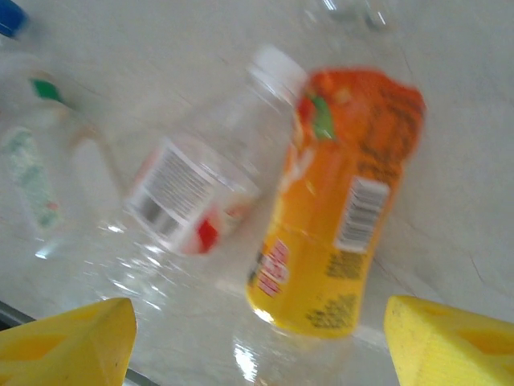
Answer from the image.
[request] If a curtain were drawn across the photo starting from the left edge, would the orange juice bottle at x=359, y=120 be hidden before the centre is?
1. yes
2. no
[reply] 2. no
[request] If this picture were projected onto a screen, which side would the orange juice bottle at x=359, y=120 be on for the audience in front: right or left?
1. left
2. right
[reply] 2. right
